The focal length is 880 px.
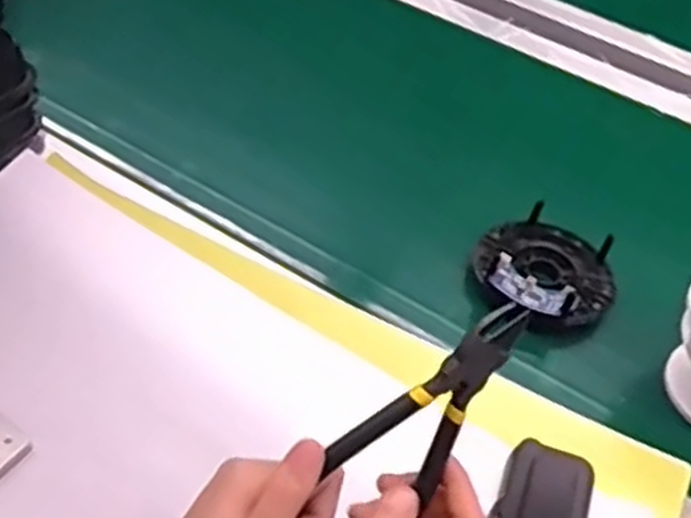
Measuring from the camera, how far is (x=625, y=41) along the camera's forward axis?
0.942 metres

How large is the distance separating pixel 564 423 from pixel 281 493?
0.241 meters

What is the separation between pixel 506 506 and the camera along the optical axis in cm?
50.2

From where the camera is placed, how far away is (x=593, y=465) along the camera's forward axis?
537 mm

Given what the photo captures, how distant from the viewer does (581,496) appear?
510mm

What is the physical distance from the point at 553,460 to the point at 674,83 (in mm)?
521

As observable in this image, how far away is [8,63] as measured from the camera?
632 mm

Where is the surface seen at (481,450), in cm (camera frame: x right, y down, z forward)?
(8.2, 11.6, 53.5)

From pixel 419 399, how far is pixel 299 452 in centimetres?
5.8

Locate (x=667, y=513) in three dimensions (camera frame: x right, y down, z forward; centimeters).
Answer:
(18.8, 14.9, 52.3)

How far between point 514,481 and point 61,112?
452 millimetres

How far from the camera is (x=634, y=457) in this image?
552 millimetres

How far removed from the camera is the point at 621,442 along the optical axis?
0.558 m

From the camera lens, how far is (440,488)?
1.374 feet

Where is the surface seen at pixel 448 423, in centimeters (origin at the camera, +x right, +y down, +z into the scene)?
(4.7, 7.6, 40.6)

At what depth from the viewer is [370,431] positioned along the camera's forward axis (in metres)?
0.392
